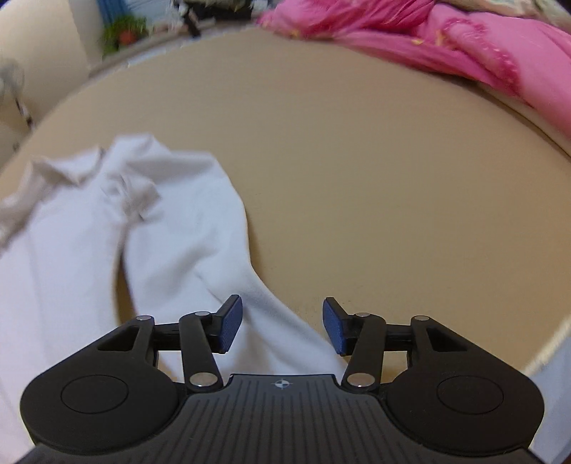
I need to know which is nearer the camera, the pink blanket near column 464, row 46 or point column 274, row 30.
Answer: pink blanket near column 464, row 46
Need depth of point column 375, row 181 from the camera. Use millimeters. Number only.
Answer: 271
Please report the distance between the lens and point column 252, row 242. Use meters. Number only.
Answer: 0.235
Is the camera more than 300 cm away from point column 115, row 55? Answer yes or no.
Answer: no
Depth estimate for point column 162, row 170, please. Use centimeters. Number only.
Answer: 23.7
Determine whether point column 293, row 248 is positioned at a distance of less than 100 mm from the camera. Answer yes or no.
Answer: no
